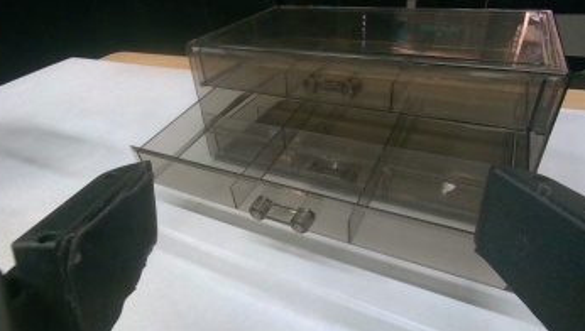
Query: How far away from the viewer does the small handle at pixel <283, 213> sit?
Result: 19.4cm
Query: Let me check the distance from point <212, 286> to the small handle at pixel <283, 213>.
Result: 6.6cm
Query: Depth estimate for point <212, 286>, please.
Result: 21.5cm
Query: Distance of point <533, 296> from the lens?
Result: 7.8cm
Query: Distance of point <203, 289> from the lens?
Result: 21.4cm
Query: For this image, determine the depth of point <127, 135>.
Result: 37.4cm
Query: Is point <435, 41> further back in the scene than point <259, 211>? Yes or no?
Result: yes
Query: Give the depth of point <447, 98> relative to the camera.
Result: 20.8cm
